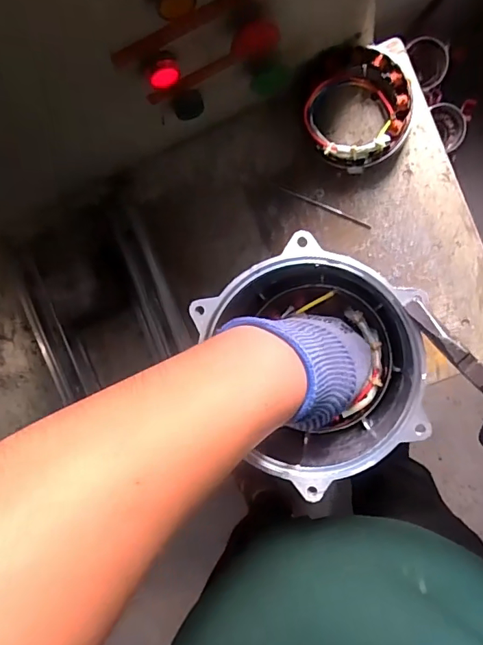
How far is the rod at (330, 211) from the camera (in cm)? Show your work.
Opposite edges: (278, 187), (371, 227)
Actual size ≈ 11.3 cm
Size in the image = √((371 - 278)² + (227 - 187)²) = 101 px
Focal length ≈ 490 px
Depth = focal length × actual size / size in the image = 490 × 11.3 / 101 = 54.8 cm
